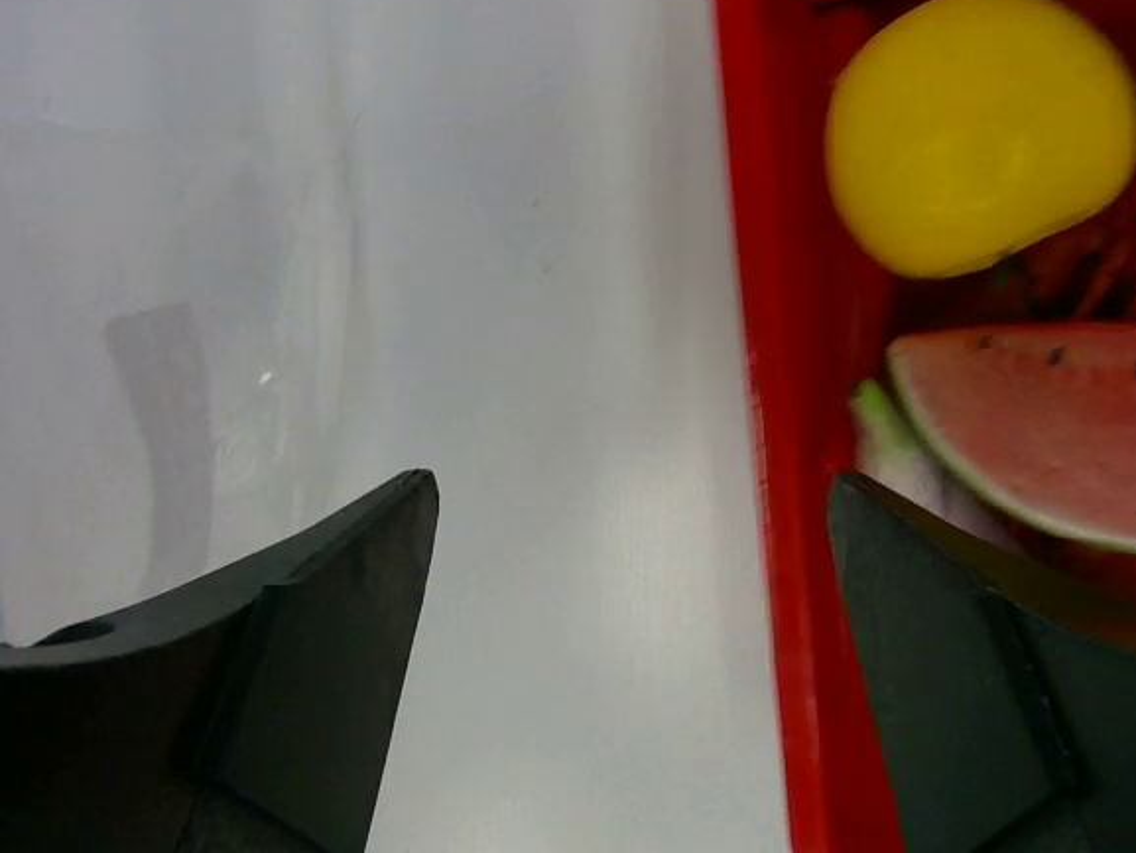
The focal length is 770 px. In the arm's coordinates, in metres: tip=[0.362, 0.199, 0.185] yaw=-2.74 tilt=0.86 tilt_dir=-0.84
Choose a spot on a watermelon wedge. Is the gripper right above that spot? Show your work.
Watermelon wedge: at (1081, 432)
Spot straight below the gripper: (744, 428)
Gap right in the image ≈ 0.094 m
Gap up in the image ≈ 0.000 m
Image right, in the arm's axes = (cos(yaw), sin(yaw)) = (cos(-2.74), sin(-2.74)) = (-0.920, -0.391)
Image up, in the arm's axes = (-sin(yaw), cos(yaw)) = (0.391, -0.920)
Move = gap right × image right + gap up × image up = 0.094 × (-0.920, -0.391) + 0.000 × (0.391, -0.920) = (-0.086, -0.037) m
Goal = tip + move = (0.362, 0.199) + (-0.086, -0.037) = (0.276, 0.162) m
Distance to move = √((-0.086)² + (-0.037)²) = 0.094 m
Lined up (within 0.02 m)? 0.094 ≥ 0.02, so no
